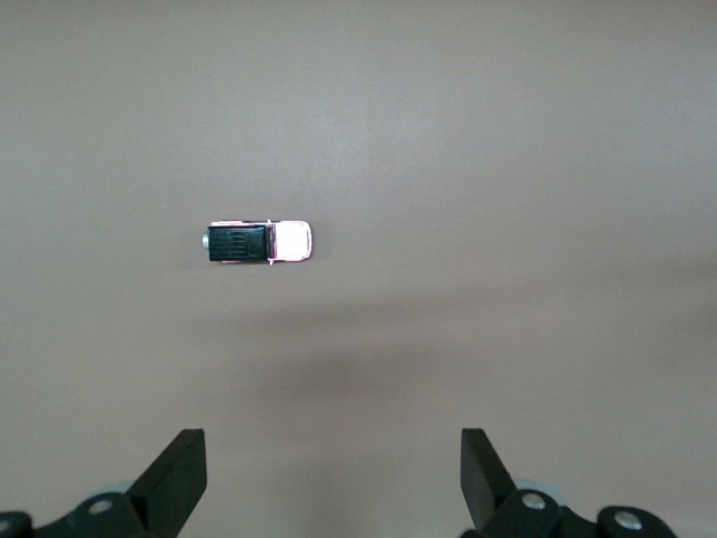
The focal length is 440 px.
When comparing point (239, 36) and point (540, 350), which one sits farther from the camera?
point (540, 350)

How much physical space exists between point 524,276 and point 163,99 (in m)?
0.53

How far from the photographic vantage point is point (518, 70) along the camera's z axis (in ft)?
1.82

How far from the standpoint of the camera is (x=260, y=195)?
1.861ft

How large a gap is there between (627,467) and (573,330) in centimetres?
23.2

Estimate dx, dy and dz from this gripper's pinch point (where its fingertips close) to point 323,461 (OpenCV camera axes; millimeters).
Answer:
(-45, 207, 458)

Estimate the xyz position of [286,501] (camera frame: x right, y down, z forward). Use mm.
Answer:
(-110, 330, 626)

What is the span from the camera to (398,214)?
1.896 feet

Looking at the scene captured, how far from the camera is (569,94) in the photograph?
561 mm

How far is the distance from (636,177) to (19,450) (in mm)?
930

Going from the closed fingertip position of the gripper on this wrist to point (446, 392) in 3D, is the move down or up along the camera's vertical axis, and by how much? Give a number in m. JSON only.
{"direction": "down", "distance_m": 0.107}

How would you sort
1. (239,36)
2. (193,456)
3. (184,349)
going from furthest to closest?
(184,349) → (239,36) → (193,456)

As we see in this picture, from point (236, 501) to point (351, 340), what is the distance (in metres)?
0.29

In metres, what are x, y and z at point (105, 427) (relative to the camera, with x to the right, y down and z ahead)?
(-0.359, 0.215, 0.603)

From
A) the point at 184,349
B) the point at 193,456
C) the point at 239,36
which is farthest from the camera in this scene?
the point at 184,349

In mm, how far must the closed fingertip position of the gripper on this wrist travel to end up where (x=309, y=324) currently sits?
437

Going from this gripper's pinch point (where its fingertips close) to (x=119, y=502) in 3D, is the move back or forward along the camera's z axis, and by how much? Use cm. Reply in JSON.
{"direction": "back", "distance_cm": 5.7}

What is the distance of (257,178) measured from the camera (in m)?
0.56

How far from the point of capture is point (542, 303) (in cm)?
60.3

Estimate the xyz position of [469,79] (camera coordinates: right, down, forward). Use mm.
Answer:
(138, -249, 553)

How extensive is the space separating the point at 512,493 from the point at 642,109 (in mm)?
625

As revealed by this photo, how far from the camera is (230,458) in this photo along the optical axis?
616 millimetres

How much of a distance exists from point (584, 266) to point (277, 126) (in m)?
0.46

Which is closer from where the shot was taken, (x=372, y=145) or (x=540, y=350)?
(x=372, y=145)

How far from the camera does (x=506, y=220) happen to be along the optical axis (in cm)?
58.4

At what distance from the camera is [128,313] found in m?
0.58
